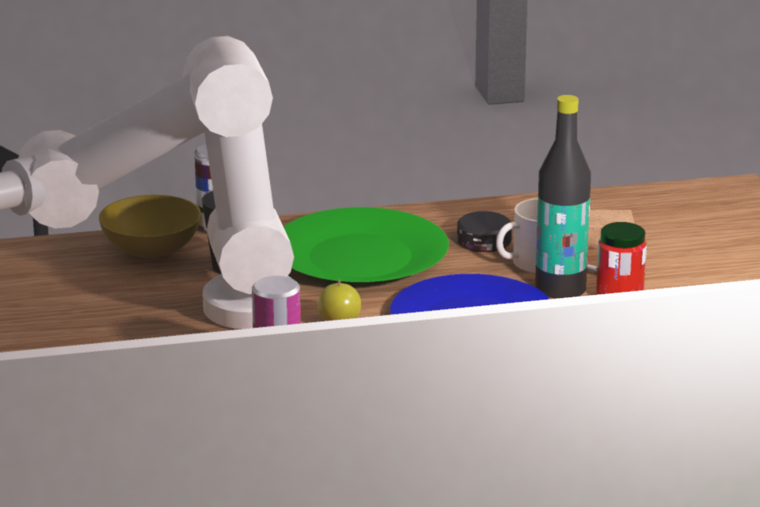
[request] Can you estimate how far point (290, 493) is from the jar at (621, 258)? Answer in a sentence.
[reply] The Euclidean distance from the jar at (621, 258) to point (290, 493) measures 2.3 ft.
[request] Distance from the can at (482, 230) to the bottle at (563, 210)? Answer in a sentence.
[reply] The distance separating the bottle at (563, 210) and the can at (482, 230) is roughly 0.7 ft.
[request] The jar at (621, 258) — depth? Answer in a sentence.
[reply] The camera sees the jar at (621, 258) at a depth of 10.5 ft.
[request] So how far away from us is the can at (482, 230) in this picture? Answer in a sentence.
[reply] The z-distance from the camera to the can at (482, 230) is 11.2 ft.
